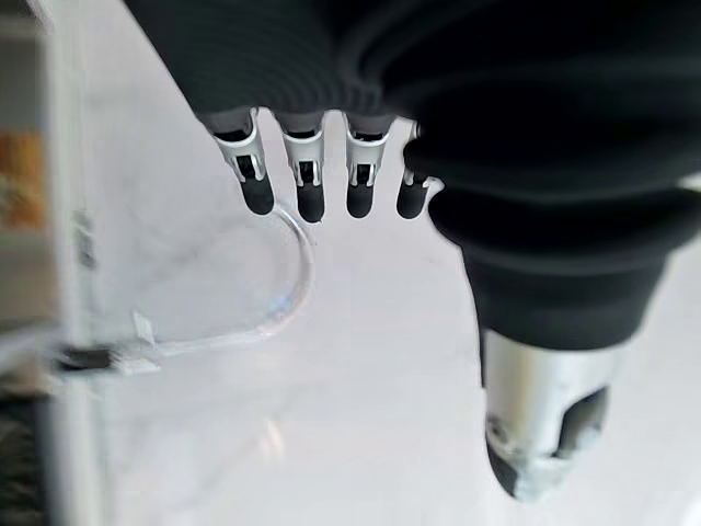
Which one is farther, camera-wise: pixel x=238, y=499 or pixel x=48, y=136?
pixel x=238, y=499
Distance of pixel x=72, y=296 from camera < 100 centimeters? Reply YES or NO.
YES.
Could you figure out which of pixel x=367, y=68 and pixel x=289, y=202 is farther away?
pixel x=289, y=202
